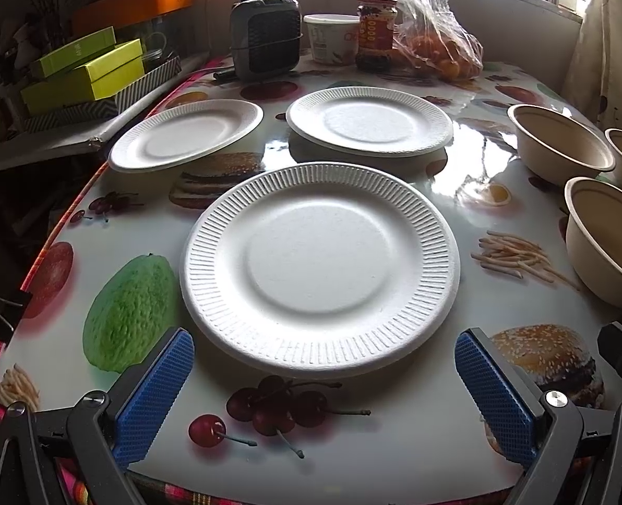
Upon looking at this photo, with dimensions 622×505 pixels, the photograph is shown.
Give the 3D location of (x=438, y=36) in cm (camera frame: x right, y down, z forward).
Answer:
(21.7, -37.0, 42.8)

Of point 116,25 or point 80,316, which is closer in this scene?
point 80,316

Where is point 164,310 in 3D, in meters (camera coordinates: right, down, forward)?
(-0.090, 0.036, 0.181)

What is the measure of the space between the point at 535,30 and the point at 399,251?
829mm

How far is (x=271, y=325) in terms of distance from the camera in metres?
0.168

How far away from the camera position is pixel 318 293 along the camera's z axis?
185 millimetres

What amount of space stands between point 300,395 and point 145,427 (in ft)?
0.286

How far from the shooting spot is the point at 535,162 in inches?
9.40

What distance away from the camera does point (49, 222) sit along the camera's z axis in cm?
59.8

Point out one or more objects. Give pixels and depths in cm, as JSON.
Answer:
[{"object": "table", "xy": [406, 452], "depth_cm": 12.2}]

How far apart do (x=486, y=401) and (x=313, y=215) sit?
17.3 centimetres

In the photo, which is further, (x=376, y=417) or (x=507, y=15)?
(x=507, y=15)

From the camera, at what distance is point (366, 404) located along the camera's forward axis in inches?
5.51

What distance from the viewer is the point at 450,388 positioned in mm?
141

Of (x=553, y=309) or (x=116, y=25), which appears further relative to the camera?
(x=116, y=25)

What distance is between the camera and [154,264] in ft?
0.674

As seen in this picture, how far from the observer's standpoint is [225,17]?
0.620 m

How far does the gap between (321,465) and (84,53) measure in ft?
2.056
